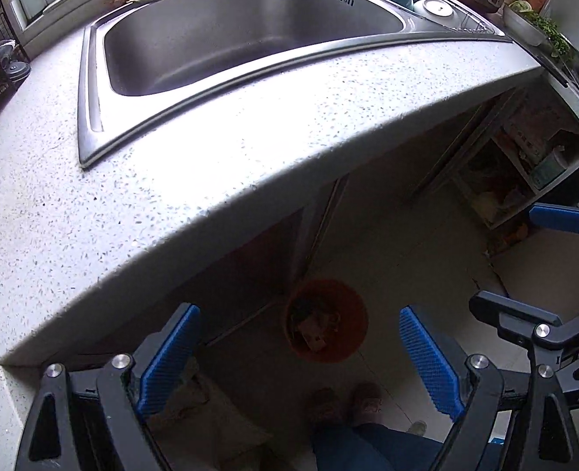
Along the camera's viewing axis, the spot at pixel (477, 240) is 91.8 cm out.
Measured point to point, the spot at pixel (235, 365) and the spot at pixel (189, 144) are 74.0 cm apart.
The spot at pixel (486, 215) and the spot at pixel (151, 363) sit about 122.9 cm from each other.
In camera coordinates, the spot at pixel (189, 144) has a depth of 13.8 cm.
